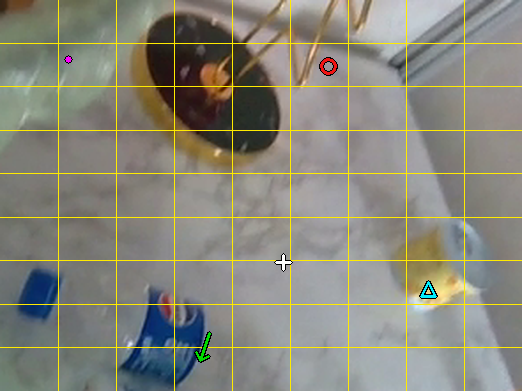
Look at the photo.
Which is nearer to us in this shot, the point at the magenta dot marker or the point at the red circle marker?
point at the magenta dot marker
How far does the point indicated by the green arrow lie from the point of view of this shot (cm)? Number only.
50.4
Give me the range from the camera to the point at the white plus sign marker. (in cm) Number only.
61.0
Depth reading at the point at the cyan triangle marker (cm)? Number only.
68.9
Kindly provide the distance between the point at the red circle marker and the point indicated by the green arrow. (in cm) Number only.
42.1
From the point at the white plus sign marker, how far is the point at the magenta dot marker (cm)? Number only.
46.2
